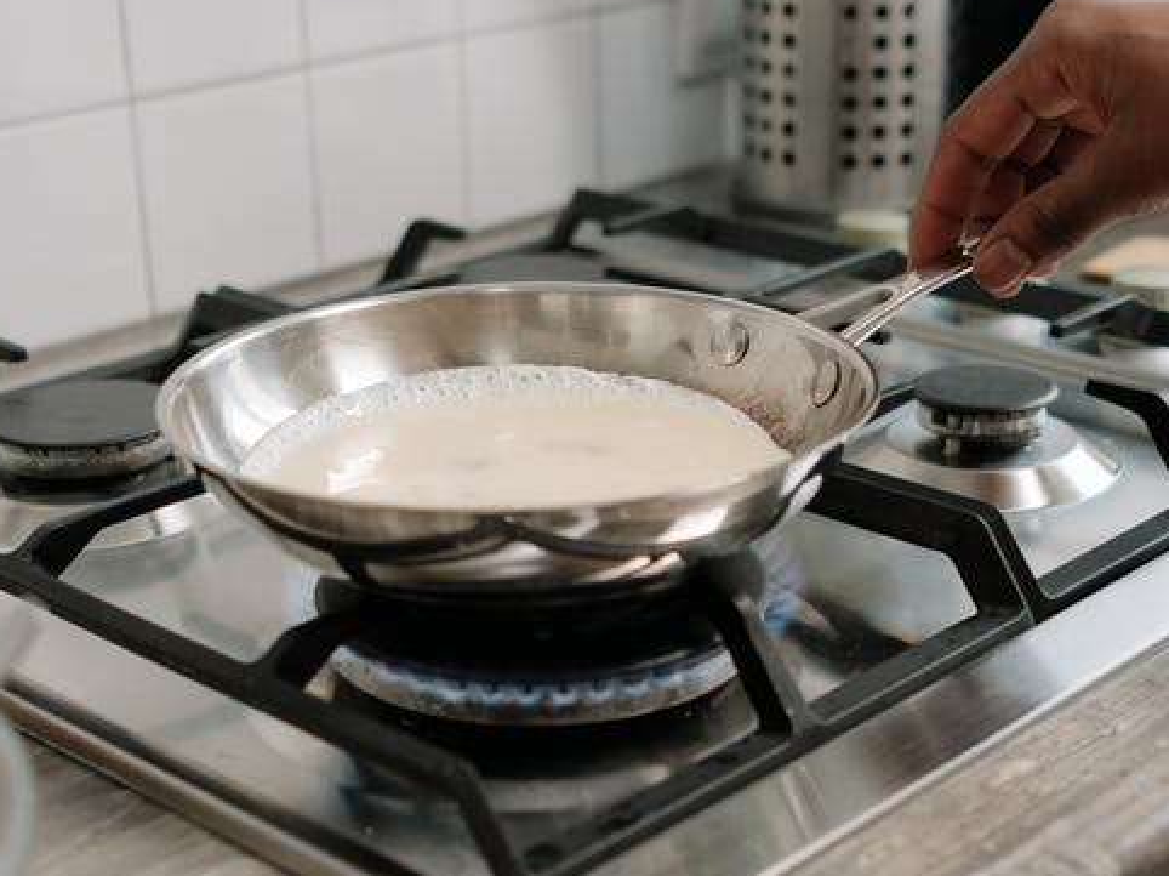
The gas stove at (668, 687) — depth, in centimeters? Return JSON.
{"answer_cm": 103.6}

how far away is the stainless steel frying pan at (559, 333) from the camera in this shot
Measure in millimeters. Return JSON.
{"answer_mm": 1220}

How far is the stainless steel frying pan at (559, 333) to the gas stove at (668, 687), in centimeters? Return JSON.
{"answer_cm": 23.5}

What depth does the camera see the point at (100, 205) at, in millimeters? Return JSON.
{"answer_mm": 1407}

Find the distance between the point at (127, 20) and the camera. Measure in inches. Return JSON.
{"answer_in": 54.6}

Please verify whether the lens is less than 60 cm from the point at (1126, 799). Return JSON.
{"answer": false}

